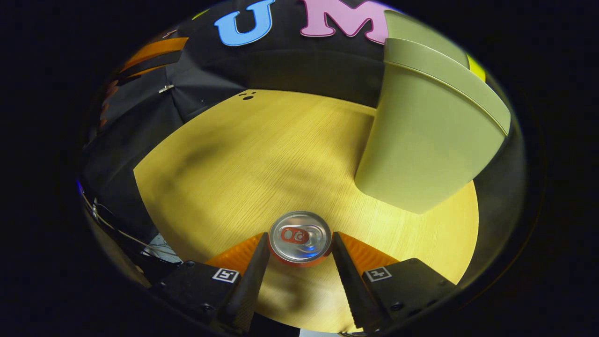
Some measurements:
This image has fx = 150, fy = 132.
Input: please estimate depth for the surface at column 217, row 265
I need it in centimetres. Reply in plain English.
Output: 7.7cm, roughly.
Input: What's the distance to the surface at column 385, row 260 from the camera position, in centimetres? Reply in plain English.
Output: Its depth is about 7.8cm.
Input: Depth-wise, which is further back, the surface at column 309, row 270 or the surface at column 356, row 111? Reply in plain English.
Output: It's the surface at column 356, row 111.
Input: Depth estimate for the surface at column 339, row 164, please. I need it in centimetres. Reply in plain English.
Output: That's 30.5cm.
Input: depth of the surface at column 178, row 213
I need it in centimetres. Reply in plain English.
Output: The depth is 23.6cm.
Input: Kindly provide the distance between the surface at column 356, row 111 and the surface at column 339, row 164. I need it in centimetres. Reply in plain English.
Output: I'd say 30.2cm.
Input: Estimate how far from the lens the surface at column 415, row 192 is. I need it in centimetres. Reply in plain English.
Output: Maybe 18.0cm.
